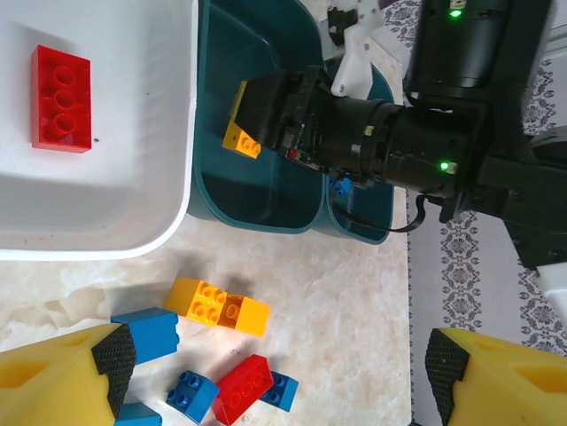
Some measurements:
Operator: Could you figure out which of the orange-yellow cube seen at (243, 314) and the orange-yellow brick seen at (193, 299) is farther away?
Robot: The orange-yellow cube
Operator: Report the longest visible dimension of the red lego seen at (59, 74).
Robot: 2.6 inches
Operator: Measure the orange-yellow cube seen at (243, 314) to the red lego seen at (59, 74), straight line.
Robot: 9.4 inches
